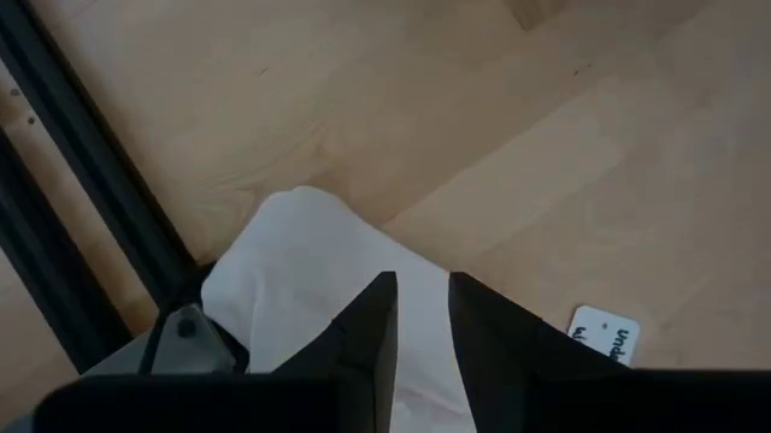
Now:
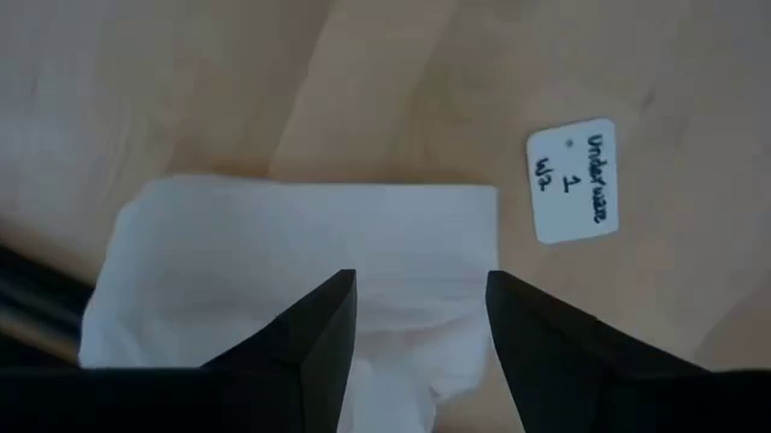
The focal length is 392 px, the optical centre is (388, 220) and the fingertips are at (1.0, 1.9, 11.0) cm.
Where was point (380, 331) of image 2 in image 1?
[419, 393]
